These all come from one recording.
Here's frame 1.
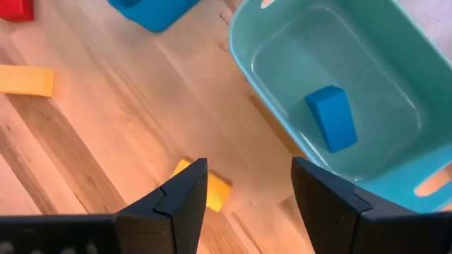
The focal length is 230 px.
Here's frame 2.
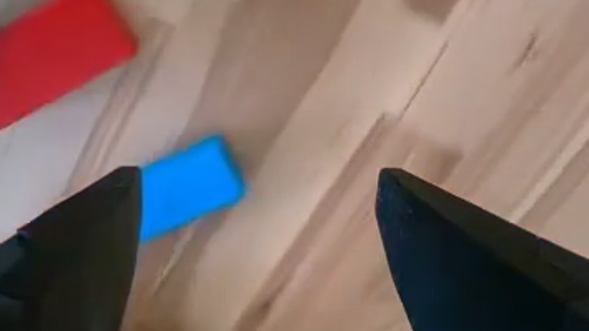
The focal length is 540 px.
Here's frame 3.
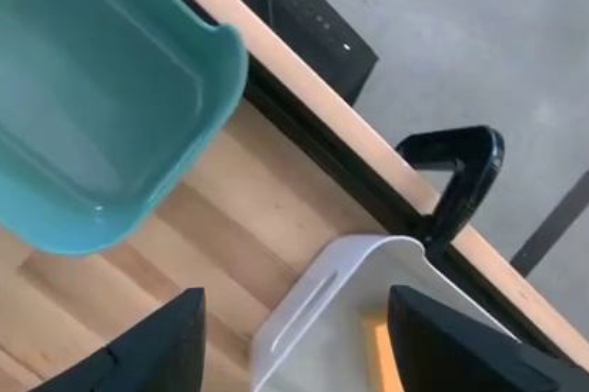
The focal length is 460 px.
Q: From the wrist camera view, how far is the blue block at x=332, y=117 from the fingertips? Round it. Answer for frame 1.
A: It measures 6 inches.
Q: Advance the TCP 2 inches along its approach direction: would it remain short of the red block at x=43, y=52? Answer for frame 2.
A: Yes.
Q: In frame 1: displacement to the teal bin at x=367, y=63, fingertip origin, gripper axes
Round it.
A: 5 inches right, 1 inch up and 6 inches forward in the hand's frame.
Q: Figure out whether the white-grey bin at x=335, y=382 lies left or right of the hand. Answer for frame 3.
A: Right for the white-grey bin at x=335, y=382.
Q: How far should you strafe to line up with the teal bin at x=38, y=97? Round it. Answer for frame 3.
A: 6 inches left or so.
